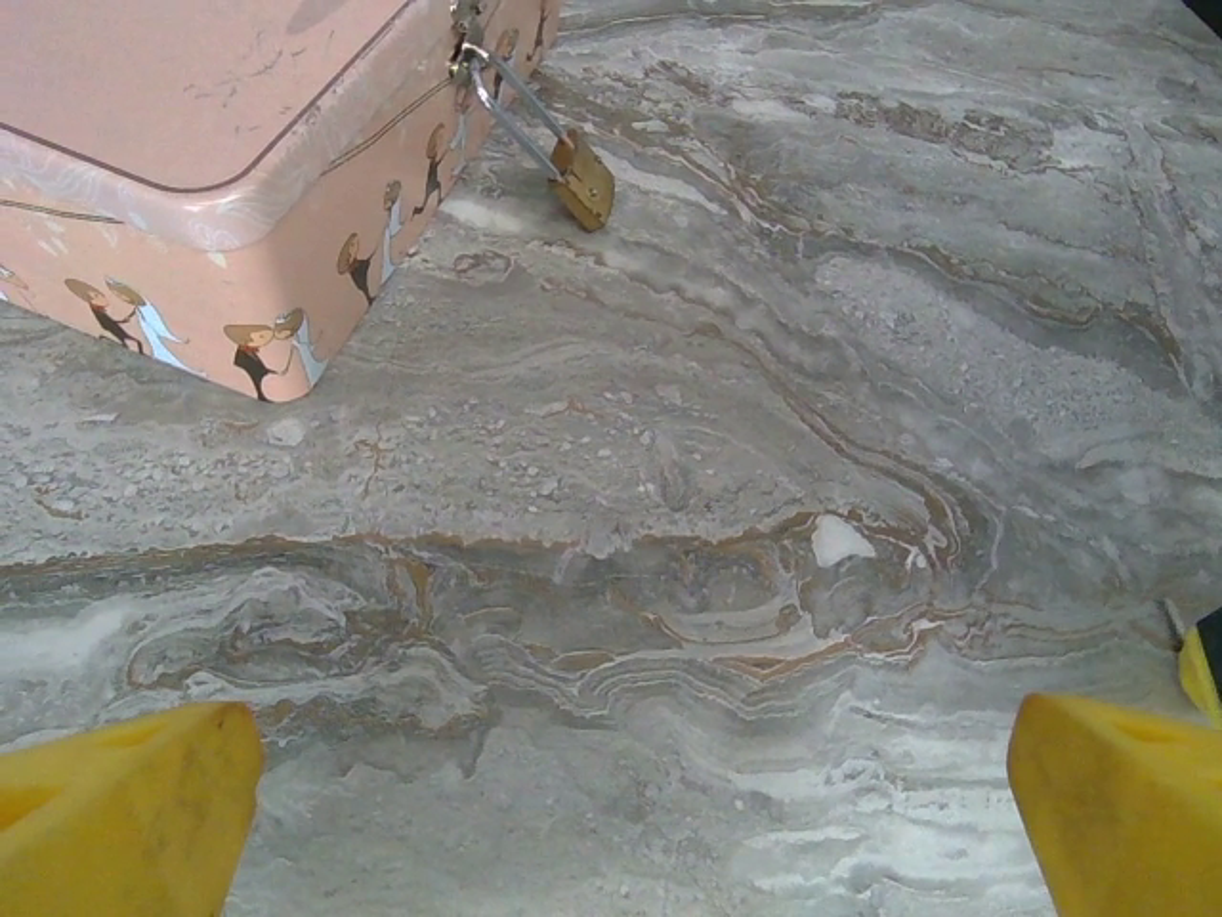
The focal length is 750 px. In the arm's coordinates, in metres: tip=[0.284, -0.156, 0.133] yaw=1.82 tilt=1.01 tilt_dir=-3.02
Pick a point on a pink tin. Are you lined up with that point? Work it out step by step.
Pink tin: pixel (191, 115)
Where the gripper would land if lowered vertically: (543, 832)
Gap right in the picture ~ -0.098 m
Gap up in the picture ~ 0.141 m
Picture right, in the arm's axes = (cos(yaw), sin(yaw)) = (cos(1.82), sin(1.82)) = (-0.247, 0.969)
Picture up, in the arm's axes = (-sin(yaw), cos(yaw)) = (-0.969, -0.247)
Move = gap right * picture right + gap up * picture up = -0.098 * (-0.247, 0.969) + 0.141 * (-0.969, -0.247) = (-0.112, -0.130) m
Goal = tip + move = (0.284, -0.156) + (-0.112, -0.130) = (0.172, -0.286) m
Length of the move = sqrt((-0.112)**2 + (-0.130)**2) = 0.172 m
Lined up (within 0.02 m)? 0.172 >= 0.02, so no
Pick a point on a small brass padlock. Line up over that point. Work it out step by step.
Small brass padlock: pixel (583, 184)
Where the gripper would land if lowered vertically: (543, 832)
Gap right in the picture ~ 0.000 m
Gap up in the picture ~ 0.216 m
Picture right, in the arm's axes = (cos(yaw), sin(yaw)) = (cos(1.82), sin(1.82)) = (-0.247, 0.969)
Picture up, in the arm's axes = (-sin(yaw), cos(yaw)) = (-0.969, -0.247)
Move = gap right * picture right + gap up * picture up = 0.000 * (-0.247, 0.969) + 0.216 * (-0.969, -0.247) = (-0.209, -0.053) m
Goal = tip + move = (0.284, -0.156) + (-0.209, -0.053) = (0.075, -0.209) m
Length of the move = sqrt((-0.209)**2 + (-0.053)**2) = 0.216 m
Already lined up (within 0.02 m)? 0.216 >= 0.02, so no
